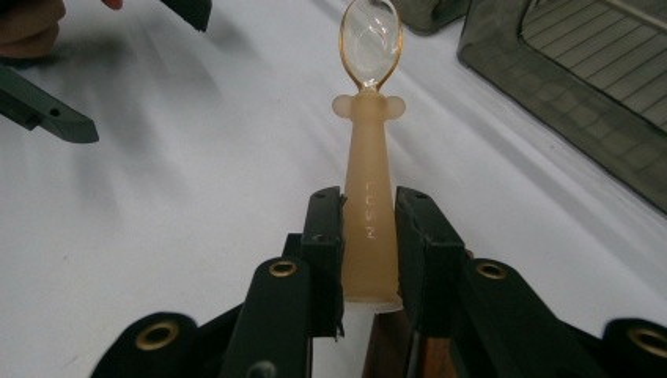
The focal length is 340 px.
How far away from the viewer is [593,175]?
15.4cm

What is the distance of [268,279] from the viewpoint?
0.06 m

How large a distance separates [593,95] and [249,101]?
0.548 ft

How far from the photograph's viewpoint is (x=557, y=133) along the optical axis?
0.547 feet

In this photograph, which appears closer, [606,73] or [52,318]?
[52,318]

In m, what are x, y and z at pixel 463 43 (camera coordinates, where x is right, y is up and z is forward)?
(0.072, 0.080, 0.188)

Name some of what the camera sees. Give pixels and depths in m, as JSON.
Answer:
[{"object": "beige spoon", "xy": [370, 237], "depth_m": 0.087}]

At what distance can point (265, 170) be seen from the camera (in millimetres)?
172

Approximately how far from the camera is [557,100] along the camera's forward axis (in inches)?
6.14

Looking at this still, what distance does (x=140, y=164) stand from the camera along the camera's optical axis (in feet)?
0.59

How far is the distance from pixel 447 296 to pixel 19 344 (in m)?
0.17

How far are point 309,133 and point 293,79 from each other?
43 mm

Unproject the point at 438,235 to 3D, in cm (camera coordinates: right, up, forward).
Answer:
(2.2, -1.0, 7.3)

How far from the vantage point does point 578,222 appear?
0.472 ft

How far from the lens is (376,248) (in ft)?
0.28

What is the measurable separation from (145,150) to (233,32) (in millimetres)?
104

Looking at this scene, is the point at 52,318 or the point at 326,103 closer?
the point at 52,318

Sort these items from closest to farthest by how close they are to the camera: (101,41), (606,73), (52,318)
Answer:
(52,318)
(606,73)
(101,41)
